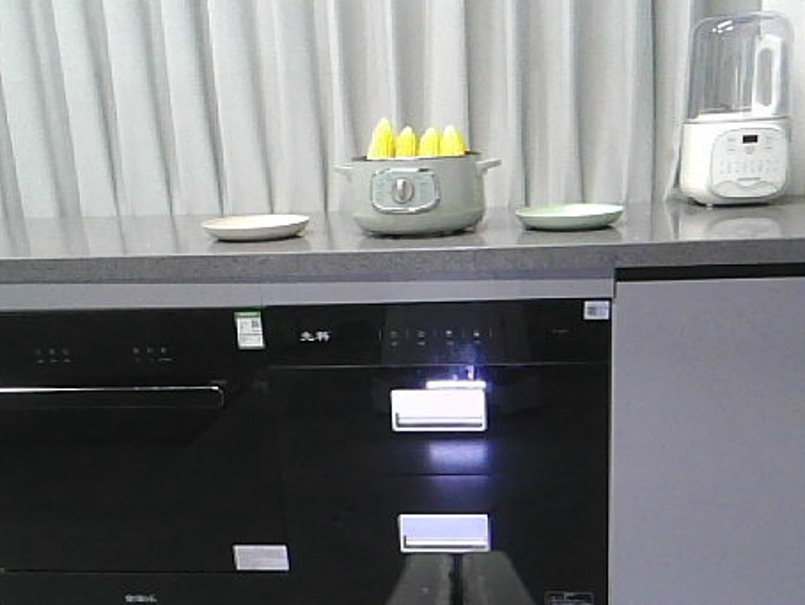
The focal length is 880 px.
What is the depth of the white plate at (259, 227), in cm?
156.6
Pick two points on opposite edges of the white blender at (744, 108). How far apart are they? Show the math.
Real span: about 21.3 cm
Edges: (688, 107), (787, 110)
Apparent span = sqrt((787 - 688)^2 + (110 - 107)^2) = 99 px
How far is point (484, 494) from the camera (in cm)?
155.7
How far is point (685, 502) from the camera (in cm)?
152.6
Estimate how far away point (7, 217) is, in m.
2.155
